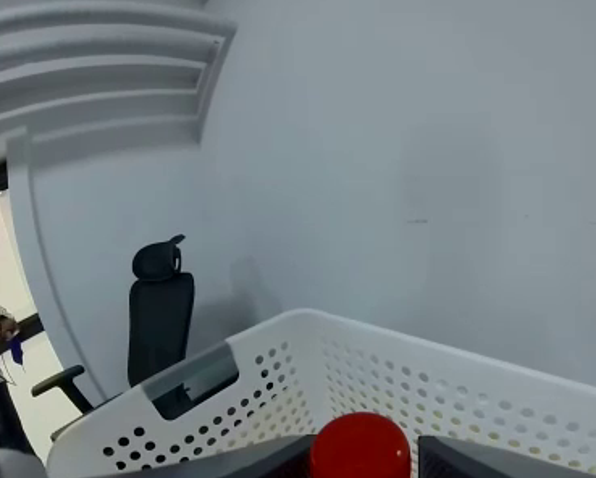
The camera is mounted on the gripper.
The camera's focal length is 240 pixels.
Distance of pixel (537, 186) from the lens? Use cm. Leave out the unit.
37.9
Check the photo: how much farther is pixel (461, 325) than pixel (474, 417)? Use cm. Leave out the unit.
40.1
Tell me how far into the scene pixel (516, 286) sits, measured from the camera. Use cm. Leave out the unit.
41.6
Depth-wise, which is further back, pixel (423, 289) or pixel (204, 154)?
pixel (204, 154)
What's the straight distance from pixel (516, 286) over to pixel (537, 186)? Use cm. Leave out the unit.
23.6
